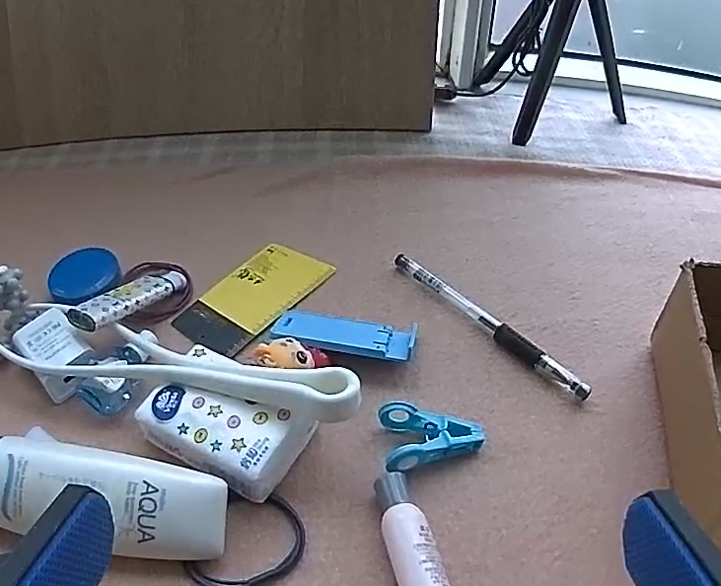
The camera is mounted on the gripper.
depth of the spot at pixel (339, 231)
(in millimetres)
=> 414 mm
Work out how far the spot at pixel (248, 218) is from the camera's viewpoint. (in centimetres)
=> 42.3 cm
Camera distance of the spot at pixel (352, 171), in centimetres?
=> 46.2 cm
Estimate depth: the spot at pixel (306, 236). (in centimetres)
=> 40.9 cm
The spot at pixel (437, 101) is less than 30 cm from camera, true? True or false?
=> false
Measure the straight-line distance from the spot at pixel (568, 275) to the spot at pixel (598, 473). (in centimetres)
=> 14.8 cm
